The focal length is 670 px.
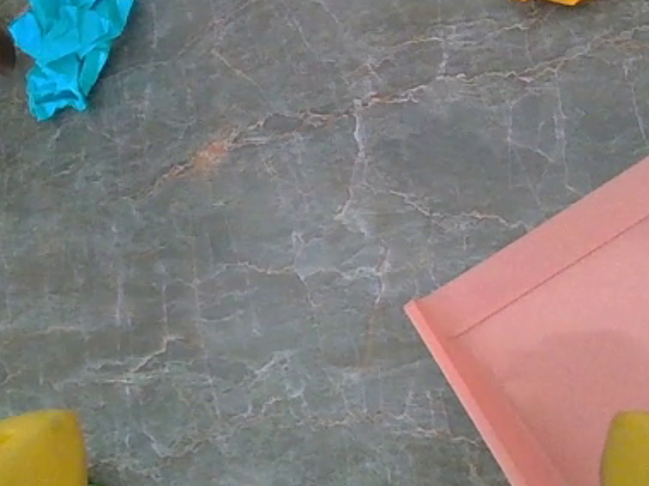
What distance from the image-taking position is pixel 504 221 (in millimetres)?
216

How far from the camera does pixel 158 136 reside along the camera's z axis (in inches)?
10.79

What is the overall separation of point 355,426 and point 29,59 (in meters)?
0.226

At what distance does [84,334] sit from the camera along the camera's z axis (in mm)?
271

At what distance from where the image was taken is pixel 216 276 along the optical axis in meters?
0.253

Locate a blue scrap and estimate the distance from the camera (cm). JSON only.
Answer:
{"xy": [69, 35], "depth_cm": 26.6}

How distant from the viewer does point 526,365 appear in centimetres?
20.4

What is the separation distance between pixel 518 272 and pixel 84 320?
0.556 feet

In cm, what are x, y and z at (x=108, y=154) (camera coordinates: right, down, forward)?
(-9.1, -3.7, 28.2)

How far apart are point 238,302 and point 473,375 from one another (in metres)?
0.089

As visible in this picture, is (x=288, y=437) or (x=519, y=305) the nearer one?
(x=519, y=305)

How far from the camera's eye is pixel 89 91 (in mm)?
292

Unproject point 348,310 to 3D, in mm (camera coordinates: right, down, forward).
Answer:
(8, 23, 231)

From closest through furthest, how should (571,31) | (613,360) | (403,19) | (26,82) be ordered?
(613,360), (571,31), (403,19), (26,82)

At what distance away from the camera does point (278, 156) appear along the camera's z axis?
25.1 centimetres

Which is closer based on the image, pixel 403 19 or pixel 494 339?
pixel 494 339

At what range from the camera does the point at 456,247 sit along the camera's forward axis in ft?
0.723

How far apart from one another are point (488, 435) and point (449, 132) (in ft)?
0.326
